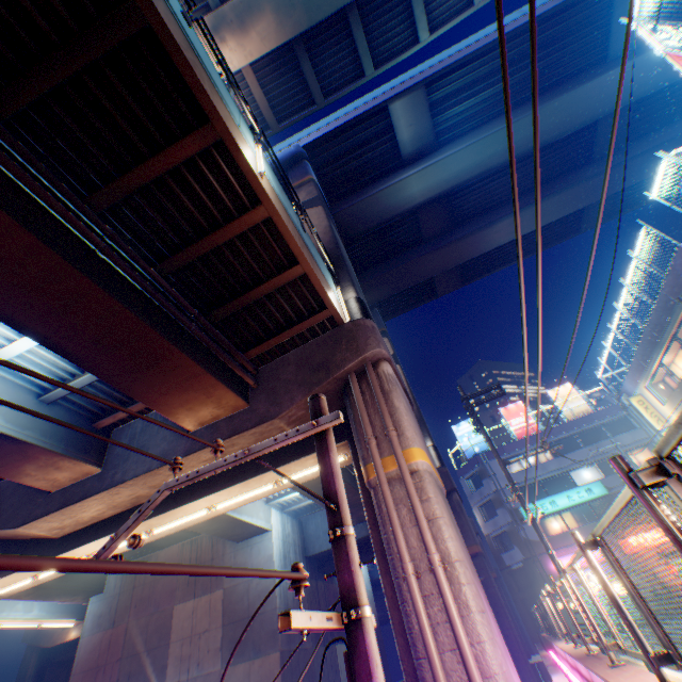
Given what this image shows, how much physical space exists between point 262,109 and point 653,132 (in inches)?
1144

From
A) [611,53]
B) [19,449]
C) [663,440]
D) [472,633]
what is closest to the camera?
[663,440]

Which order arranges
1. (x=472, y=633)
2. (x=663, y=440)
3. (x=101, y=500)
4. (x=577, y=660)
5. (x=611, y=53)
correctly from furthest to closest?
(x=611, y=53) > (x=101, y=500) > (x=577, y=660) > (x=472, y=633) > (x=663, y=440)

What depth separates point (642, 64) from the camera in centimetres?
2095

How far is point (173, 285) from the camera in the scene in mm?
8633

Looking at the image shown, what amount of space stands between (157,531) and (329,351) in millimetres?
8424

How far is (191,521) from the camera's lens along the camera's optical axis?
11617mm

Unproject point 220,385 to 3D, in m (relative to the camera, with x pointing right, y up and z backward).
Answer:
(-3.27, -1.19, -9.21)

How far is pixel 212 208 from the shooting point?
7.57 meters

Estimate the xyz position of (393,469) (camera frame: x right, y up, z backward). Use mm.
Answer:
(1213, -2954, -7844)

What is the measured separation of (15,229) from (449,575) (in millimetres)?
9629

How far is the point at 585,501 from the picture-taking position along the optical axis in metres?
31.6

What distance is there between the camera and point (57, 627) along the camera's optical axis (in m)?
23.2

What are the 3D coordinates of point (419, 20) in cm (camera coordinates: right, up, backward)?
(403, 1648, -1755)

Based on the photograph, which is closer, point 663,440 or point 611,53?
point 663,440

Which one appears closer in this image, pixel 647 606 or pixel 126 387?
pixel 647 606

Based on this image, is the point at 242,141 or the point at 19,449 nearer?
the point at 242,141

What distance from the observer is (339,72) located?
18719mm

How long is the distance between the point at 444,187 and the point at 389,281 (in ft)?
27.2

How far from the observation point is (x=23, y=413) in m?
9.41

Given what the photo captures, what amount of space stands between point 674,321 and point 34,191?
1036 inches

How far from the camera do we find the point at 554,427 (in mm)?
36281

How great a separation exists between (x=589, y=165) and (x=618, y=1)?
31.5ft
